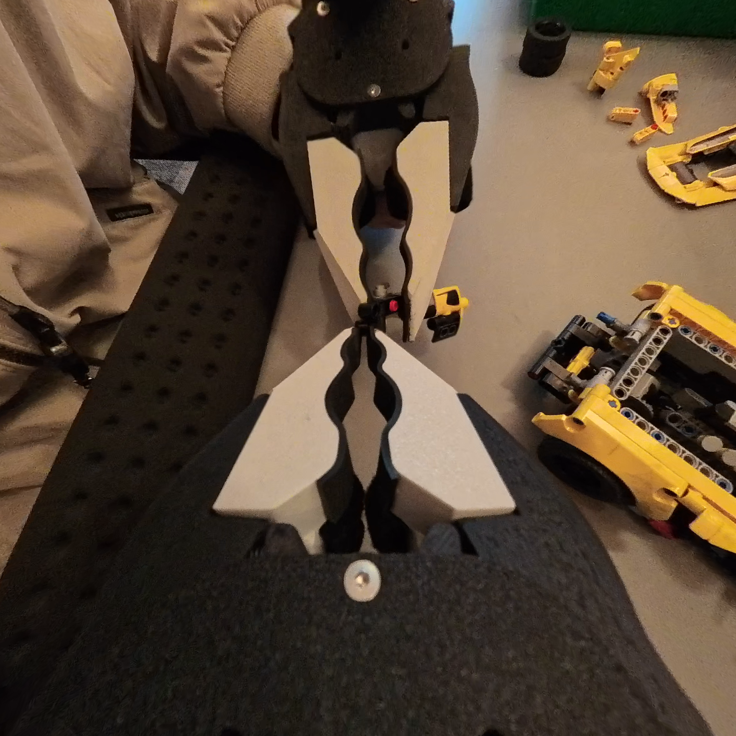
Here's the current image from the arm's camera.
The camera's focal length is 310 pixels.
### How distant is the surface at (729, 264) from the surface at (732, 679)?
About 270 mm

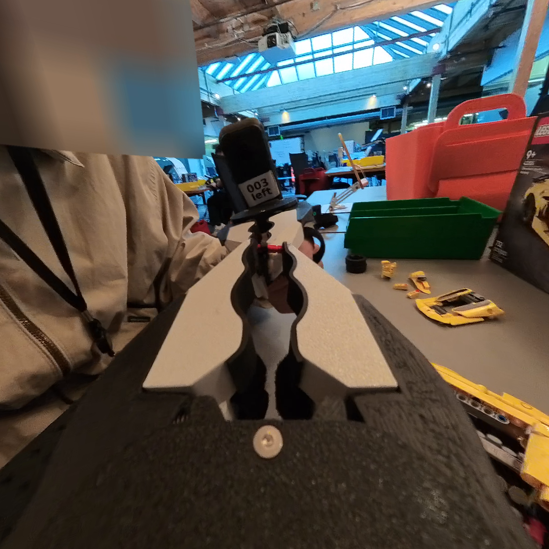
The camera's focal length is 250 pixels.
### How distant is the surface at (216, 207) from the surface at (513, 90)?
About 4940 mm

